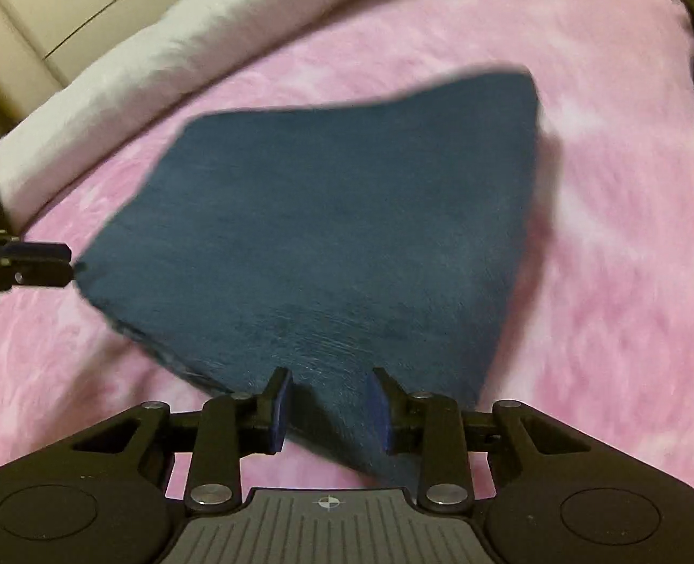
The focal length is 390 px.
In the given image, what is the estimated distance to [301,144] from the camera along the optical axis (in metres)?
0.245

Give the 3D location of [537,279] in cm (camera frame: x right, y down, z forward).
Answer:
(10.0, -0.1, 19.2)

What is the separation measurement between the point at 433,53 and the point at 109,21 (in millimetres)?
1781

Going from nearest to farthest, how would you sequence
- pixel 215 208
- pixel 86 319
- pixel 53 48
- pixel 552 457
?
pixel 552 457
pixel 215 208
pixel 86 319
pixel 53 48

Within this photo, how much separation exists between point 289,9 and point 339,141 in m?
0.401

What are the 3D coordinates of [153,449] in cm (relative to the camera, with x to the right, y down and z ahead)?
(-3.9, 3.4, 6.9)

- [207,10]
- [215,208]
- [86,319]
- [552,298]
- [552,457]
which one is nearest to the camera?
[552,457]

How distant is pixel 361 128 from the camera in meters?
0.233

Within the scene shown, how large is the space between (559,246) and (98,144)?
632 millimetres

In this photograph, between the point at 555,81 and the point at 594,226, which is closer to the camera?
the point at 594,226

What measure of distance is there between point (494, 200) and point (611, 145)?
142 mm

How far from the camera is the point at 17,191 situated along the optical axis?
0.497m

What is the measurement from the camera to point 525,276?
7.69 inches

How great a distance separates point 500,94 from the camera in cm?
20.2

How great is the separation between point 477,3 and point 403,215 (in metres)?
0.420

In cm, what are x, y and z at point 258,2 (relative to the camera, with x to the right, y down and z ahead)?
(-12.0, -39.7, 45.3)

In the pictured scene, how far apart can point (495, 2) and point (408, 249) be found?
439 mm

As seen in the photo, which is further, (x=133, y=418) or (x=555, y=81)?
(x=555, y=81)

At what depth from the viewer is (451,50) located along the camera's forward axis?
353 mm

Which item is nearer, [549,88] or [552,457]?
[552,457]

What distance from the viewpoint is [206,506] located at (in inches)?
2.06

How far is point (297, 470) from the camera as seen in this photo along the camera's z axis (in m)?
0.183

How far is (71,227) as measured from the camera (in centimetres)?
44.8
